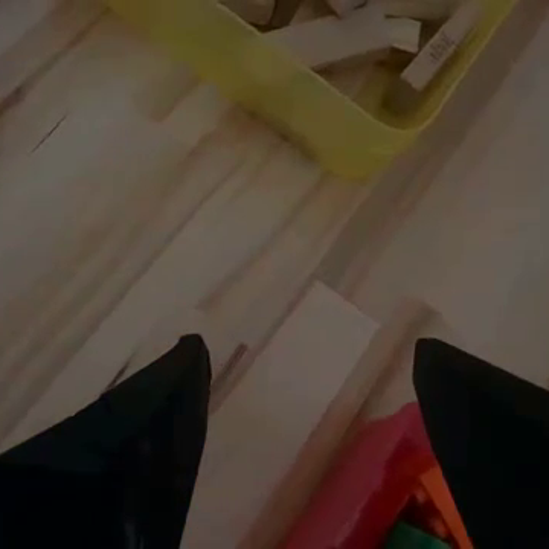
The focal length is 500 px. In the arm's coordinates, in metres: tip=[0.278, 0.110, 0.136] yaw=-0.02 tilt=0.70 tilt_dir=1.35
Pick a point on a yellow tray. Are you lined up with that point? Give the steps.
Yellow tray: at (354, 139)
Spot straight below the gripper: (250, 410)
Gap right in the picture ≈ 0.043 m
Gap up in the picture ≈ 0.123 m
Picture right, in the arm's axes = (cos(yaw), sin(yaw)) = (cos(-0.02), sin(-0.02)) = (1.000, -0.020)
Picture up, in the arm's axes = (-sin(yaw), cos(yaw)) = (0.020, 1.000)
Move = gap right × picture right + gap up × picture up = 0.043 × (1.000, -0.020) + 0.123 × (0.020, 1.000) = (0.045, 0.122) m
Target = tip + move = (0.278, 0.110) + (0.045, 0.122) = (0.323, 0.232) m
Distance to move = √(0.045² + 0.122²) = 0.130 m
Lined up (within 0.02 m)? 0.130 ≥ 0.02, so no
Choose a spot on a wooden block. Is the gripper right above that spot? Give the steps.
Wooden block: at (266, 418)
Spot straight below the gripper: (250, 410)
Gap right in the picture ≈ 0.008 m
Gap up in the picture ≈ -0.004 m
Picture right, in the arm's axes = (cos(yaw), sin(yaw)) = (cos(-0.02), sin(-0.02)) = (1.000, -0.020)
Picture up, in the arm's axes = (-sin(yaw), cos(yaw)) = (0.020, 1.000)
Move = gap right × picture right + gap up × picture up = 0.008 × (1.000, -0.020) + (-0.004) × (0.020, 1.000) = (0.008, -0.004) m
Target = tip + move = (0.278, 0.110) + (0.008, -0.004) = (0.286, 0.106) m
Distance to move = √(0.008² + (-0.004)²) = 0.009 m
Lined up (within 0.02 m)? 0.009 < 0.02, so yes
